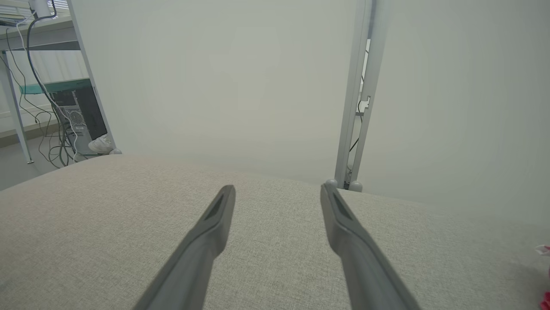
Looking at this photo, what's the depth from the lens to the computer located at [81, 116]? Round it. 115 centimetres
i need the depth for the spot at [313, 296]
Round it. 20 centimetres
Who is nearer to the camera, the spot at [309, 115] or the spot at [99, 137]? the spot at [309, 115]
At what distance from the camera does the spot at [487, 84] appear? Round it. 46 centimetres
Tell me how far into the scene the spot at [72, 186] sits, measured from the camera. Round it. 39 centimetres
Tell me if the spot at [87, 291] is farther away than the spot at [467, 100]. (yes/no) no
